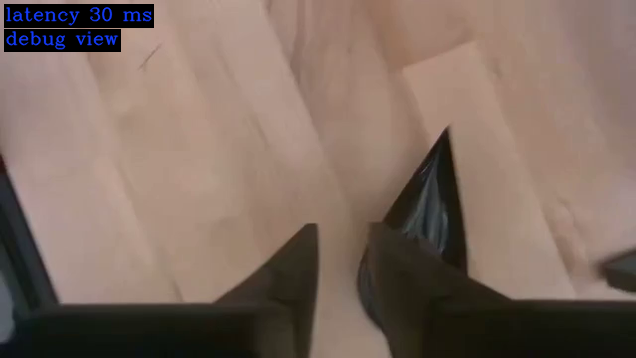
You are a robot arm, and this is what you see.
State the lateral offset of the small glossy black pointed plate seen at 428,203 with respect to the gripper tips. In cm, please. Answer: 3.9 right
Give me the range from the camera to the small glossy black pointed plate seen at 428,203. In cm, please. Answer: 14.1
